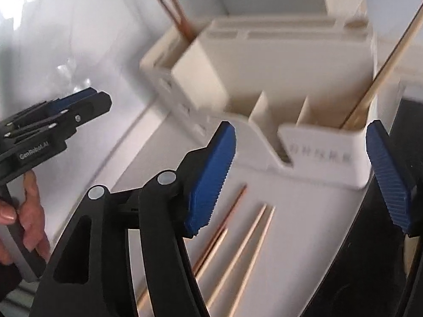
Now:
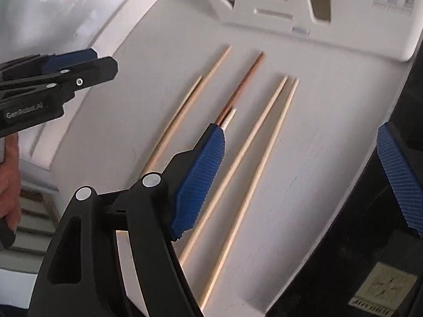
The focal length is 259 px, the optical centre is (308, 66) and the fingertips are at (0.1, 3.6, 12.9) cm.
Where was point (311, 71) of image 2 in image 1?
[285, 200]
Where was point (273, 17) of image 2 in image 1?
[251, 159]
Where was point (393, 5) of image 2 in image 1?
[334, 160]
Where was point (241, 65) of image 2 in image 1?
[230, 194]
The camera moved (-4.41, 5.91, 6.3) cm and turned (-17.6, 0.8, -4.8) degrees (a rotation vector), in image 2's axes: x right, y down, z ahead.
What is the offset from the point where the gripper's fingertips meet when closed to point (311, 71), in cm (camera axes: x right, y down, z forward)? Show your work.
Same point in image 1: (285, 200)
Lens distortion: too large to triangulate
Depth ≈ 24.3 cm
Right of the camera = (x - centre x) · depth / focal length = (311 - 308) · 24.3 / 259 = 0.3 cm
Down from the camera = (y - centre y) · depth / focal length = (71 - 66) · 24.3 / 259 = 0.5 cm
Offset = (right, down, depth) - fingertips = (0.3, 0.5, 24.3) - (0.1, 3.6, 12.9) = (0.2, -3.1, 11.4) cm
If I closed now, would that point be between the fingertips? no
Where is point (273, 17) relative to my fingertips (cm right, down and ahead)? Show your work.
Same point in image 1: (251, 159)
Lens distortion: too large to triangulate
Depth ≈ 24.3 cm
Right of the camera = (x - centre x) · depth / focal length = (273 - 308) · 24.3 / 259 = -3.3 cm
Down from the camera = (y - centre y) · depth / focal length = (17 - 66) · 24.3 / 259 = -4.6 cm
Offset = (right, down, depth) - fingertips = (-3.3, -4.6, 24.3) - (0.1, 3.6, 12.9) = (-3.4, -8.2, 11.4) cm
If I closed now, would that point be between the fingertips? no
